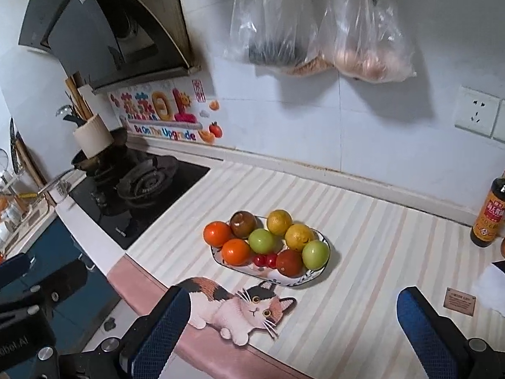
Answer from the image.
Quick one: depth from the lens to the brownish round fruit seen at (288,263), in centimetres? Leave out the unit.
51.1
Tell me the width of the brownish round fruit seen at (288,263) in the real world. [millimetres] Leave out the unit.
55
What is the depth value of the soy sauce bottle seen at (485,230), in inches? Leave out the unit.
19.6
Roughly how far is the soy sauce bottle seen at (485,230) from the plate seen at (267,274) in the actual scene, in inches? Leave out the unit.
20.3
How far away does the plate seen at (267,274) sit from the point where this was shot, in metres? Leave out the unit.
0.548
